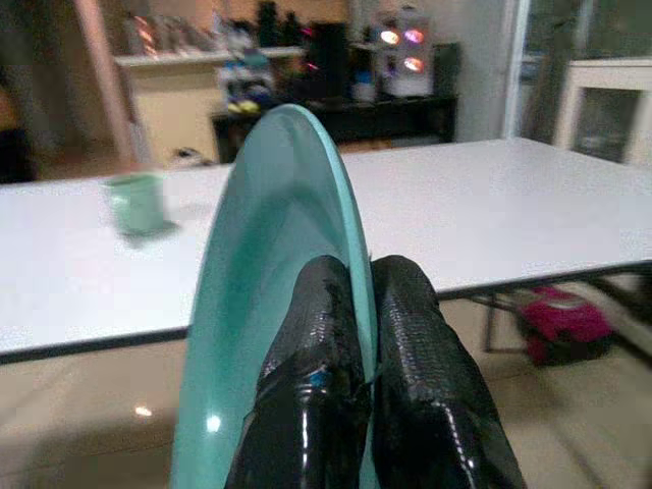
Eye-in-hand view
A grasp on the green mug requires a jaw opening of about 7.0 cm.
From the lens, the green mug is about 59.3 cm away.
